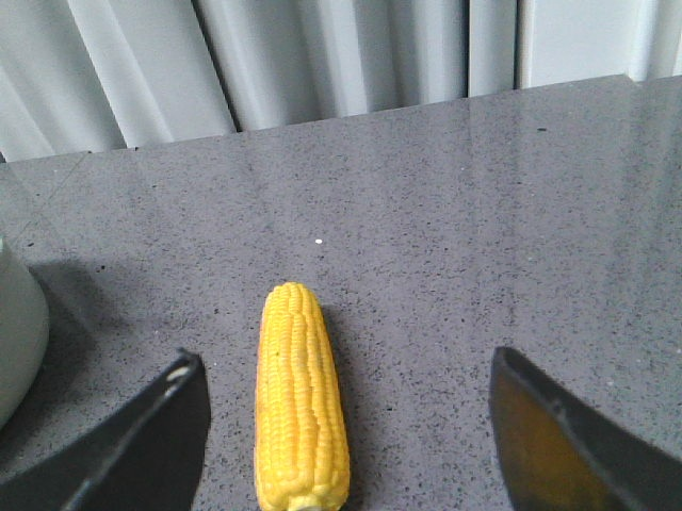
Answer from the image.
Estimate depth: the corn. Give it in centimetres. A rough figure will do. 28 cm.
Whether the corn is to the gripper's right. Answer yes or no. No.
